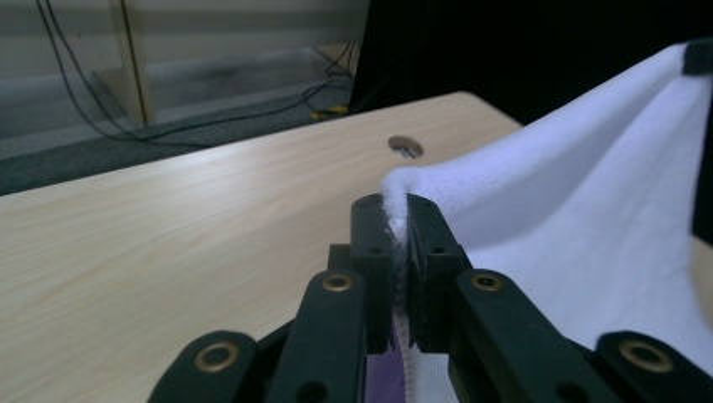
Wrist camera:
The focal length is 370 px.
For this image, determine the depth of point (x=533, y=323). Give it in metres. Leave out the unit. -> 0.059
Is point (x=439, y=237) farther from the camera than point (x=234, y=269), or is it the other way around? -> point (x=234, y=269)
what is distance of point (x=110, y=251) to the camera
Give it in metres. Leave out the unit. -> 0.281
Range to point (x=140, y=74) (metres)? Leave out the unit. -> 1.271
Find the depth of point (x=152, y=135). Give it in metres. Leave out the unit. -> 1.357
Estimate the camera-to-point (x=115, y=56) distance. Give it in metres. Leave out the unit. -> 1.172
